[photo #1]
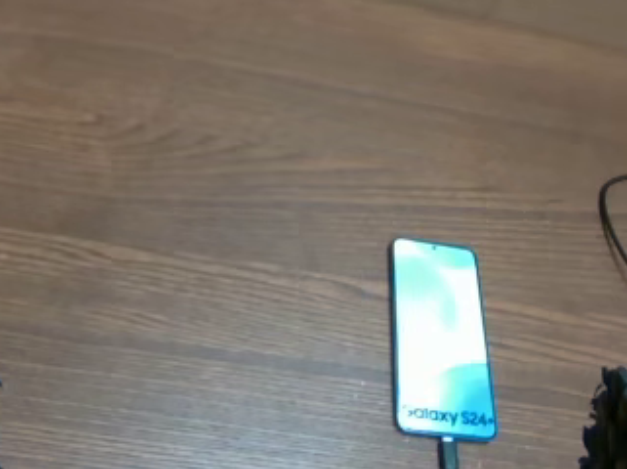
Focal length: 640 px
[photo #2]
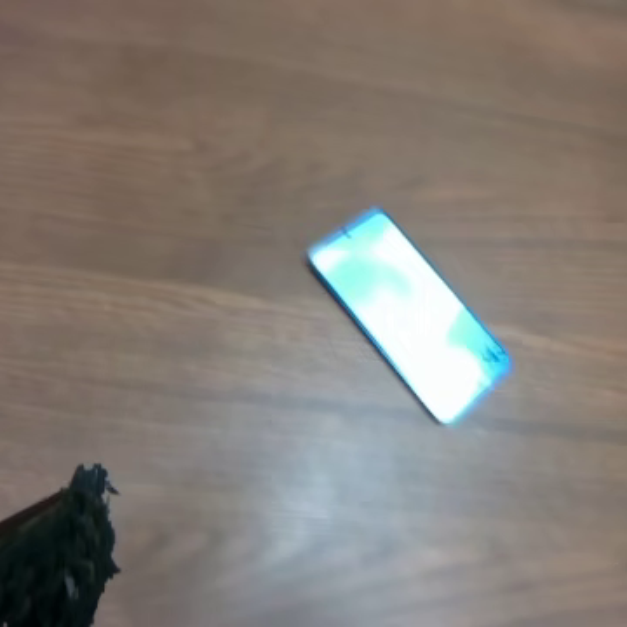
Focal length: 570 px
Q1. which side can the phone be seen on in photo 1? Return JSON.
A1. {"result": "right"}

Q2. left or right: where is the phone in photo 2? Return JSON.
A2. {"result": "right"}

